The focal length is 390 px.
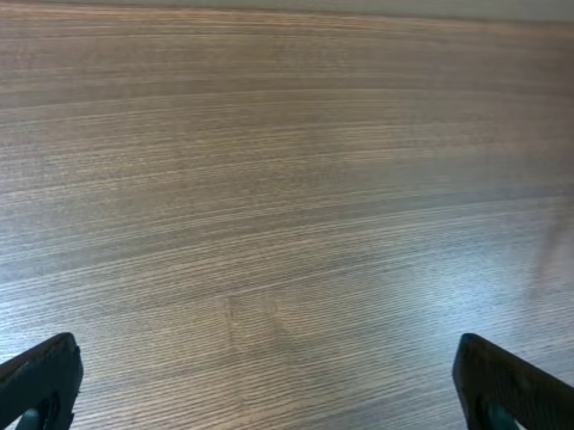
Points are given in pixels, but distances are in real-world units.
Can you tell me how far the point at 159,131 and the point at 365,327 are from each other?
0.793 feet

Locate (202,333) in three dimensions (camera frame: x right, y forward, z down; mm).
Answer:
(-64, 292, 90)

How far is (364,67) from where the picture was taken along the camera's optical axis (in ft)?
1.351

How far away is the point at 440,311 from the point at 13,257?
349mm

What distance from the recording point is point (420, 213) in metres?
0.376

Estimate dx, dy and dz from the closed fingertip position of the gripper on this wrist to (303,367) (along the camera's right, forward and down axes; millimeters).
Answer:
(17, 209, 86)

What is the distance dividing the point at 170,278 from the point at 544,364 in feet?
1.134

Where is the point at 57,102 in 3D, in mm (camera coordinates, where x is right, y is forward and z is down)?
(-191, 314, -94)

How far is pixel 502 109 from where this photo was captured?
17.64 inches

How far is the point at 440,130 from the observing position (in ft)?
1.357

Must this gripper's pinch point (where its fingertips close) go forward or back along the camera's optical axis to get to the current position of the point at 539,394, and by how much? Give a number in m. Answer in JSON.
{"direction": "back", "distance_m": 0.027}

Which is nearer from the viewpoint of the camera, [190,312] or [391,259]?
[190,312]

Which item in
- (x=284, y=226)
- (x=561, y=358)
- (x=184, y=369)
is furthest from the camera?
(x=561, y=358)

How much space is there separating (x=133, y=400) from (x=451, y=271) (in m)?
0.289

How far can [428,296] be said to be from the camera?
0.352 meters

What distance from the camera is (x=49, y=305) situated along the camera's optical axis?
0.883 feet

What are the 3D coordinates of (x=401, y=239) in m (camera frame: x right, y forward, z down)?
(0.105, 0.362, 0.023)

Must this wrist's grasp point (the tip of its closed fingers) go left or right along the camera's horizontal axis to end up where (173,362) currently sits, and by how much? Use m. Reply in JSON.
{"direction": "left", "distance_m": 0.078}

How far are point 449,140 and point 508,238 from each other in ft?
0.380

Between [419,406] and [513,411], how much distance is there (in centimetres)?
27.9

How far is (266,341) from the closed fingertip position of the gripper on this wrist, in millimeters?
218

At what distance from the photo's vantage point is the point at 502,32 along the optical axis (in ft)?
1.601

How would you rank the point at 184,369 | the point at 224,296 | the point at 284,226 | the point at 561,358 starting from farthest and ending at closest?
the point at 561,358 → the point at 284,226 → the point at 224,296 → the point at 184,369

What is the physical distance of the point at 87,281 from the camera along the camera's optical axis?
11.04 inches

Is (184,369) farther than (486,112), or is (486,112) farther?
(486,112)

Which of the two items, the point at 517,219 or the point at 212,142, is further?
the point at 517,219

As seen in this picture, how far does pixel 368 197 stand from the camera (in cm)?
36.6
